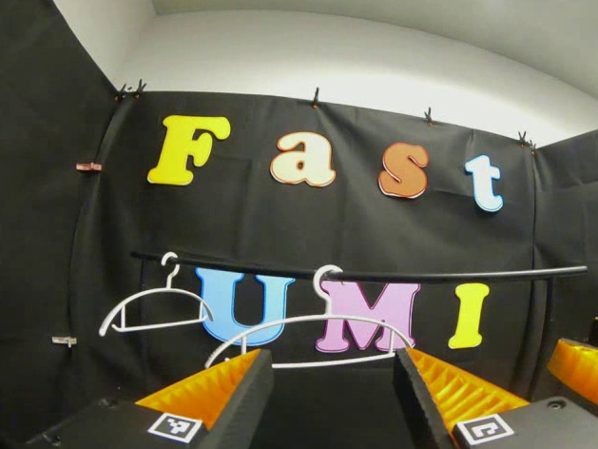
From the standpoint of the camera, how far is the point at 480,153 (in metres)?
1.03

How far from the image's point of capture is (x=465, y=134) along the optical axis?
109.8 cm

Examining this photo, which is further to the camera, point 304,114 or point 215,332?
point 304,114

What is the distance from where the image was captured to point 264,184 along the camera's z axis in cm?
106.0

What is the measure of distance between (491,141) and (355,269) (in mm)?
826

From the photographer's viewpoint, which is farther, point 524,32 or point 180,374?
point 524,32

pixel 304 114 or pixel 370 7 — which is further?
pixel 370 7

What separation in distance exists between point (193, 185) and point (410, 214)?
79.1cm

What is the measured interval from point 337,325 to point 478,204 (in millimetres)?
702

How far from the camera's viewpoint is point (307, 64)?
1.67 m

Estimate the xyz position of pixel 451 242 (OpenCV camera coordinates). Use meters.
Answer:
(0.537, 0.076, 0.982)

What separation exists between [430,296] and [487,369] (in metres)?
0.45

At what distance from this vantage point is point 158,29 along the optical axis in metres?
1.79

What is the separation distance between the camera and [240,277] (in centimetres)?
96.4

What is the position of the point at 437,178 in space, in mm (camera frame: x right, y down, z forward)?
(521, -197, 1048)

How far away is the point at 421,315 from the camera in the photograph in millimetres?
923

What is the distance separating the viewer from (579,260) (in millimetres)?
669

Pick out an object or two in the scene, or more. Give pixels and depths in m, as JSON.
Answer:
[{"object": "black rail", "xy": [375, 276], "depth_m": 0.451}]
